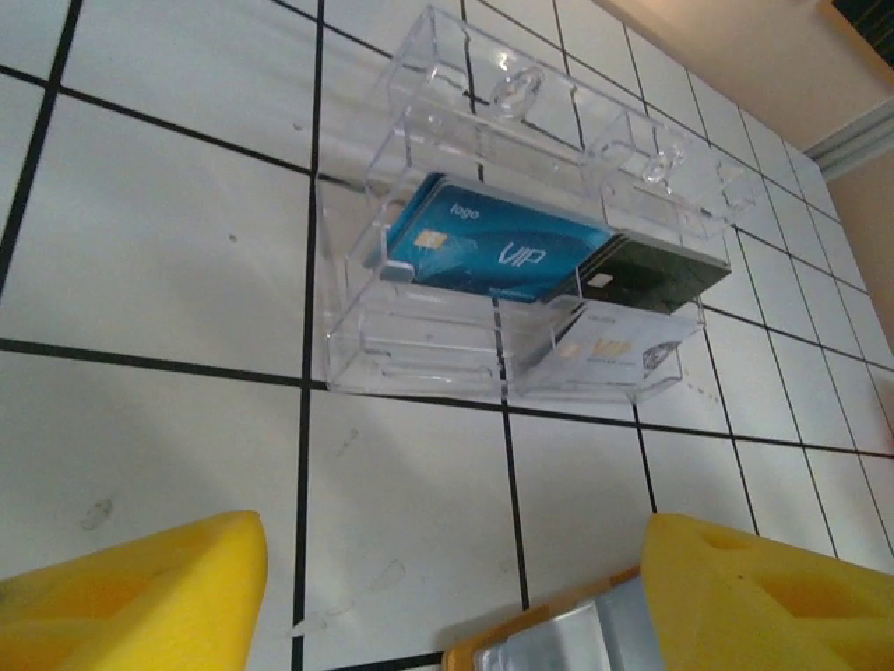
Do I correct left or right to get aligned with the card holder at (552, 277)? From what I can see, right.
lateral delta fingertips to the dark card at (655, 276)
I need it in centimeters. 10.0 centimeters right, roughly.
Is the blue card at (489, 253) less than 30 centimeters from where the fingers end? yes
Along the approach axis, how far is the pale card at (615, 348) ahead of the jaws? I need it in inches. 7.0 inches in the pointing direction.
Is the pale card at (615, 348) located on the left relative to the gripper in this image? no
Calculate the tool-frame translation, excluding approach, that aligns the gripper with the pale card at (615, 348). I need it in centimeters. You'd move 8.3 centimeters right and 5.6 centimeters down.
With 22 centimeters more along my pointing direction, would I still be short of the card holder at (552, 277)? no
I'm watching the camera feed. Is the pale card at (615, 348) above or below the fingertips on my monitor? The pale card at (615, 348) appears above the fingertips in the photo.
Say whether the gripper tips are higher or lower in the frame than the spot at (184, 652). The gripper tips are higher in the frame.
